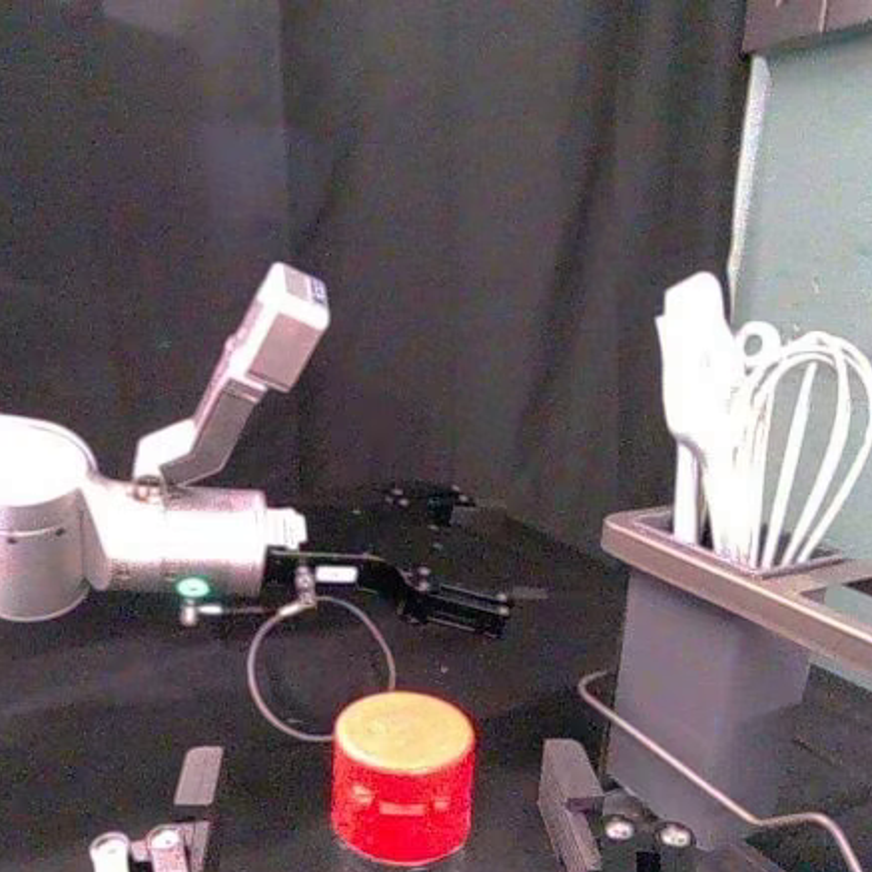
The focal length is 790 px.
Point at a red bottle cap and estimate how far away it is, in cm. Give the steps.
Position in the image: (404, 777)
Endpoints: (401, 867), (405, 691)
Apparent size = sqrt((405 - 401)^2 + (867 - 691)^2) = 176 px
True size ≈ 3.6 cm
Depth = focal length * true size / apparent size = 790 * 3.6 / 176 = 16.2 cm
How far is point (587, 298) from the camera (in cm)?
87.5
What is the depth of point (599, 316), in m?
0.88
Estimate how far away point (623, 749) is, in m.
0.34
